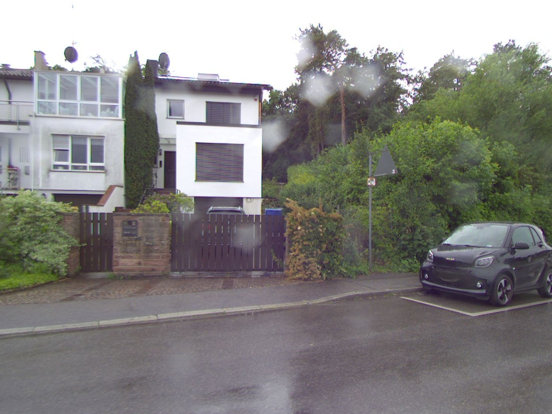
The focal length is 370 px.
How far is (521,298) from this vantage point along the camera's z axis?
698 cm

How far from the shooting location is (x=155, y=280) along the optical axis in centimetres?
887

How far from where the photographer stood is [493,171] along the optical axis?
1354cm

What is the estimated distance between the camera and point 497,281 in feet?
22.1

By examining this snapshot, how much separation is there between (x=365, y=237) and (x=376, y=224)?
1.82 meters

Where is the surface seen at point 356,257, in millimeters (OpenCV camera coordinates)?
(2056, 1244, 9423)

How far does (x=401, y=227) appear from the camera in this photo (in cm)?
1084

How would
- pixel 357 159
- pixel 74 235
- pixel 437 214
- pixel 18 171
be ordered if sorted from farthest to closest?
1. pixel 18 171
2. pixel 357 159
3. pixel 437 214
4. pixel 74 235

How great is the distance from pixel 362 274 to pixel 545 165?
496 inches

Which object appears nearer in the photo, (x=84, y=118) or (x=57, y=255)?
(x=57, y=255)

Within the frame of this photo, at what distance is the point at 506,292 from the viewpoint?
6.81 meters

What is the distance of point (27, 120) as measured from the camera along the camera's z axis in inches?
665

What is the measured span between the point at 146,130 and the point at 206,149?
300 centimetres

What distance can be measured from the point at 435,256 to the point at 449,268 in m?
0.46

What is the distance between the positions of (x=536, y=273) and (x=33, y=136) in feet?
63.3

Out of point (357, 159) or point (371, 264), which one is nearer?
point (371, 264)

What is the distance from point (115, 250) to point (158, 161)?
12.6 metres

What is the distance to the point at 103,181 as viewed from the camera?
17.3m

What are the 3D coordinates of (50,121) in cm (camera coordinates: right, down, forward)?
(-1012, -370, 1708)

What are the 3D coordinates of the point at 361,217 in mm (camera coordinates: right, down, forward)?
(2353, 275, 10169)

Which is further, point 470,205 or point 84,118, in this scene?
point 84,118

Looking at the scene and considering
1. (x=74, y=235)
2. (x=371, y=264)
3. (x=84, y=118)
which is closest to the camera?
(x=74, y=235)

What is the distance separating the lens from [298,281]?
825 cm
